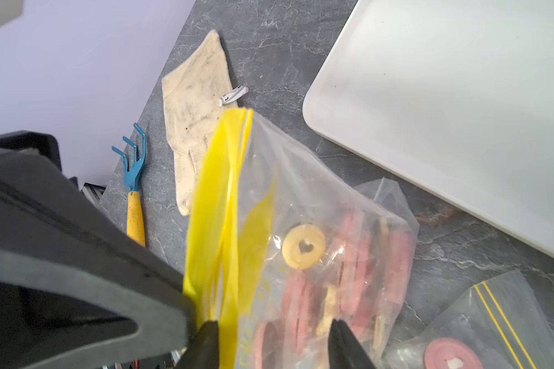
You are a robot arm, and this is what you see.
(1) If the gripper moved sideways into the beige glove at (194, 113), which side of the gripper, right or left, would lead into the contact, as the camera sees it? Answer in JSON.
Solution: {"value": "left"}
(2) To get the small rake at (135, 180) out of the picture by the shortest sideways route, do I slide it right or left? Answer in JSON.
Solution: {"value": "left"}
